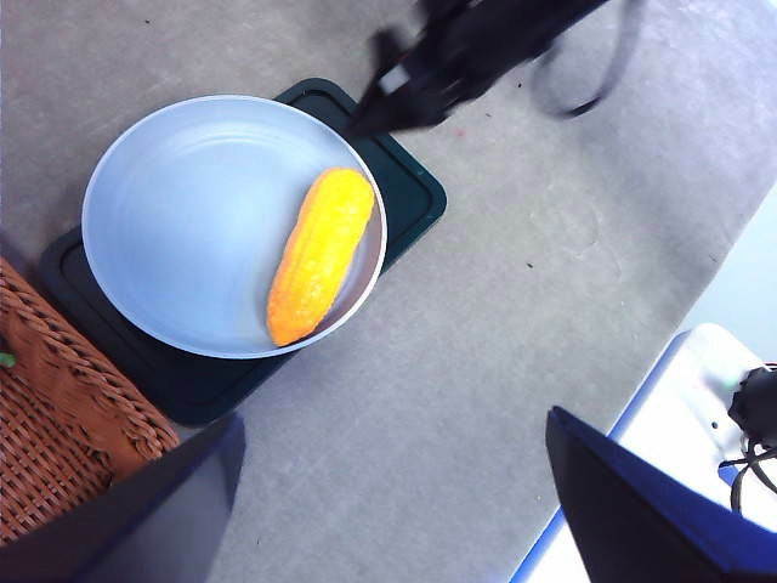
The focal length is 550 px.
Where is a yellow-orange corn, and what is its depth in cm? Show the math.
Location: (319, 252)
Edge pixels: (281, 345), (353, 170)
Size in the image = √((353 - 281)² + (345 - 170)²) = 189 px
Real size ≈ 13.3 cm
Depth = focal length · real size / size in the image = 550 · 13.3 / 189 = 38.7 cm
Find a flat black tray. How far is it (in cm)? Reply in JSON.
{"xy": [413, 181], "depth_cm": 45.9}
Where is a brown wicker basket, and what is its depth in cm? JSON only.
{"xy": [50, 425], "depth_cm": 33.1}
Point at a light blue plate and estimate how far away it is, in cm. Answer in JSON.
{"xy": [193, 218], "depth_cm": 40.0}
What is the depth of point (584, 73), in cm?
55.5
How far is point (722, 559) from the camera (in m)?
0.07
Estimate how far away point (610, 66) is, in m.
0.57
